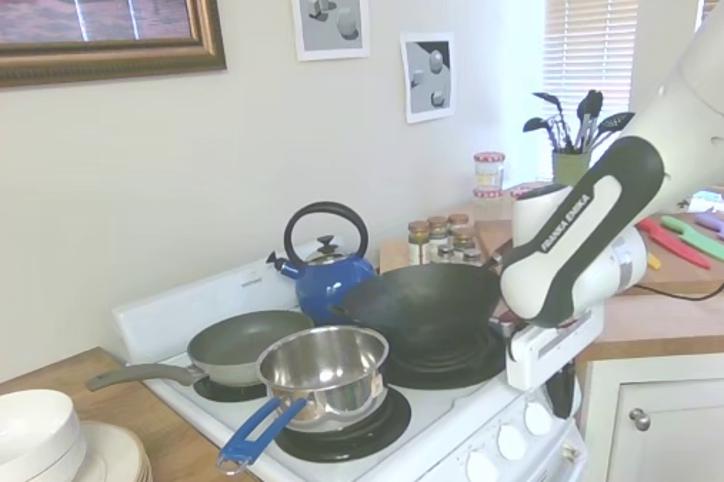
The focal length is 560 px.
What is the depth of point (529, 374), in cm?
73.6
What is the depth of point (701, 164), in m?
0.47
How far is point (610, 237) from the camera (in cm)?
52.5
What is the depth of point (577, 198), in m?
0.54
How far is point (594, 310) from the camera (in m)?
0.82
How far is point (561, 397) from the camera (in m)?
0.81
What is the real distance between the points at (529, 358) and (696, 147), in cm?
34.9
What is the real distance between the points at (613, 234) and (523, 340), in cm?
24.4
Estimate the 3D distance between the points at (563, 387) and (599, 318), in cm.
11.6
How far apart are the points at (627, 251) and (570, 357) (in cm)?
21.9
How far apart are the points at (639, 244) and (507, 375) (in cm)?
23.9
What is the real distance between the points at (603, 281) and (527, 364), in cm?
16.5
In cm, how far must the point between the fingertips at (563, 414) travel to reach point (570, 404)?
2.3
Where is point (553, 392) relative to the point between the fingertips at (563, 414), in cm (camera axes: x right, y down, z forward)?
-2.2, -3.6, -2.2
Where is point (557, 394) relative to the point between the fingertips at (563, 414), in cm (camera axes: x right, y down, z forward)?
-1.7, -3.5, -2.7
